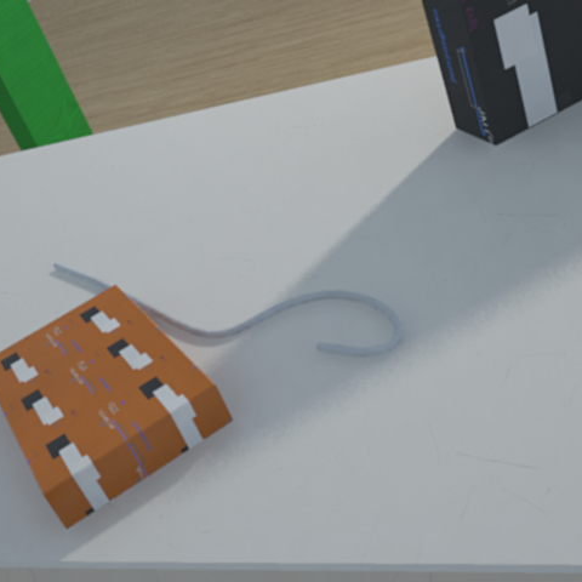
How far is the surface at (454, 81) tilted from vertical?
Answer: 0 deg
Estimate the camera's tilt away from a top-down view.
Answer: 60 deg
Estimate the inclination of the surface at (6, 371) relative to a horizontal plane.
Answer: 0 deg
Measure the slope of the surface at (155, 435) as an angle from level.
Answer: 90 deg
